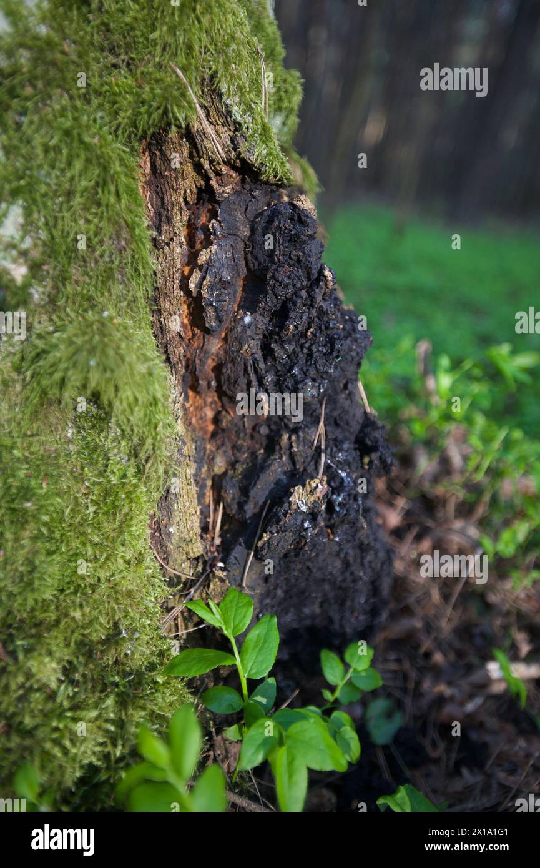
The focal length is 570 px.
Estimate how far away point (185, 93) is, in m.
0.315
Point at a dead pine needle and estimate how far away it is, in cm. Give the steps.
Location: (200, 113)
Edge pixels: (171, 62), (224, 162)
Apparent span = sqrt((224 - 171)^2 + (162 - 62)^2) = 113 px
Real span ≈ 6.4 cm
Depth = focal length * real span / apparent span = 570 * 6.4 / 113 = 32.3 cm
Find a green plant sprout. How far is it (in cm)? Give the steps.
Location: (255, 707)
Edge pixels: (191, 602), (342, 771)
Apparent span = sqrt((342 - 191)^2 + (771 - 602)^2) = 227 px
Real span ≈ 12.1 cm
Depth = focal length * real span / apparent span = 570 * 12.1 / 227 = 30.4 cm
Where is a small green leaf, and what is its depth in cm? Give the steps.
Location: (185, 741)
Edge pixels: (185, 705), (185, 779)
Apparent span = 779 - 705 = 74 px
Real span ≈ 3.1 cm
Depth = focal length * real span / apparent span = 570 * 3.1 / 74 = 23.9 cm
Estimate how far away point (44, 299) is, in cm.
31.2
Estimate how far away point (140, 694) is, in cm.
31.7
